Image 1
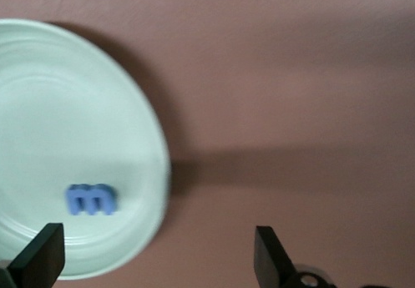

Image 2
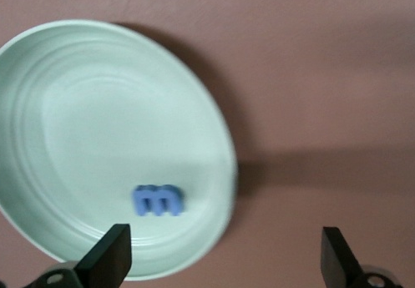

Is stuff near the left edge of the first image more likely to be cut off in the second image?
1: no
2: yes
1
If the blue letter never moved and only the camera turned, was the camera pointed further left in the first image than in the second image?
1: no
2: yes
1
